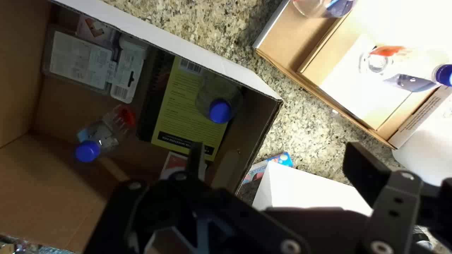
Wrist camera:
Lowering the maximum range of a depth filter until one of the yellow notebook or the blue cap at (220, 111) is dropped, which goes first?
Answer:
The yellow notebook.
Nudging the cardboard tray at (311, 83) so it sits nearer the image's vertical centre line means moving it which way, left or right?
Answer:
Left.
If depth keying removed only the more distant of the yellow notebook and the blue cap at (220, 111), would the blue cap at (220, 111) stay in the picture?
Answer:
Yes.
